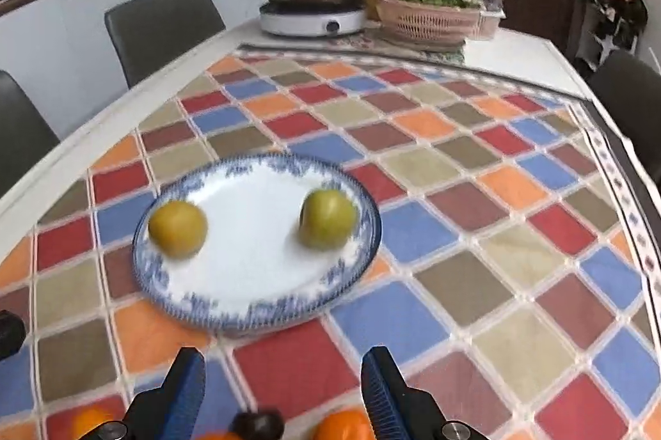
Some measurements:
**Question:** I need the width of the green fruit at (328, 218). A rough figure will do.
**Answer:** 5 cm

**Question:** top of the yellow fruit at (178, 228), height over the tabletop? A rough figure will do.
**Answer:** 5 cm

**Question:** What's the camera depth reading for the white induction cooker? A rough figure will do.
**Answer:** 72 cm

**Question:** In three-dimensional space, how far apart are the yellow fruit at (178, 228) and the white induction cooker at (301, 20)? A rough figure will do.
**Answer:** 63 cm

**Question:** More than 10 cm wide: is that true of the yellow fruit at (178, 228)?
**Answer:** no

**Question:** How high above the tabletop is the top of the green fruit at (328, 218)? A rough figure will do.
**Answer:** 5 cm

